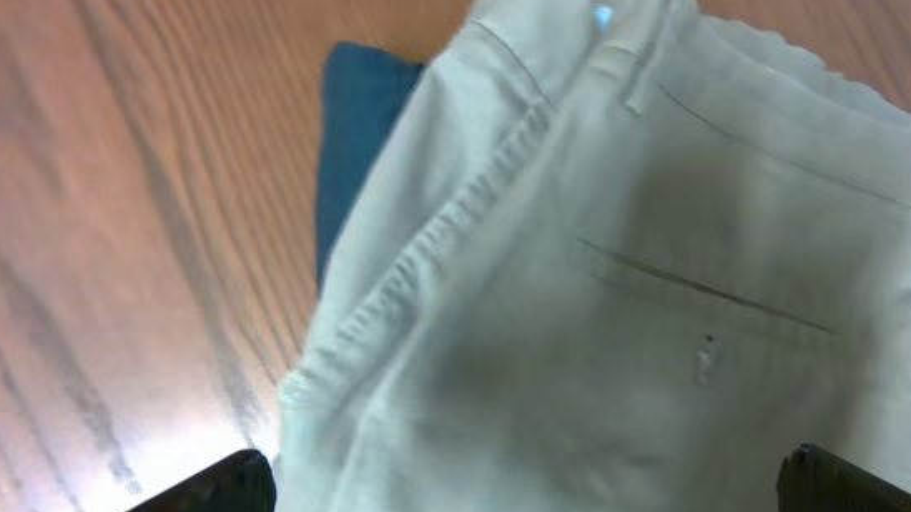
tool-frame up/down offset to the fabric @ (369, 78) (cm; use signs: + is up): 4.8
the fabric @ (369, 78) lateral position vs fingertips (cm; use signs: + is left): 7.5
fingertip plane to the fabric @ (369, 78) (cm): 20.4
